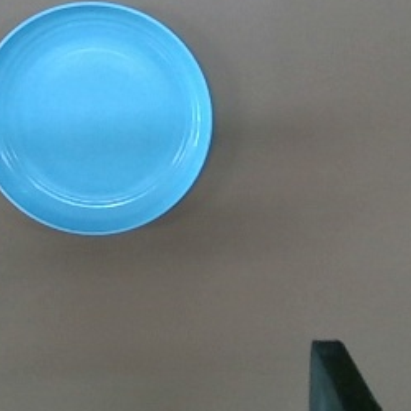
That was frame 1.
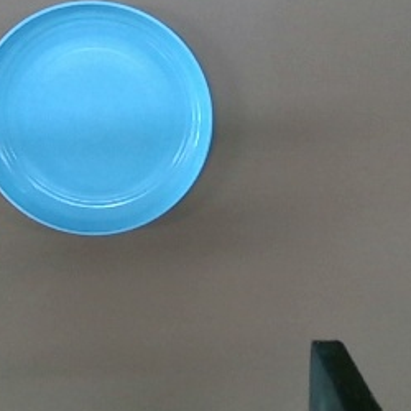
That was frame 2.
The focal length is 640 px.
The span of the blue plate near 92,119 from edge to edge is 8 in.
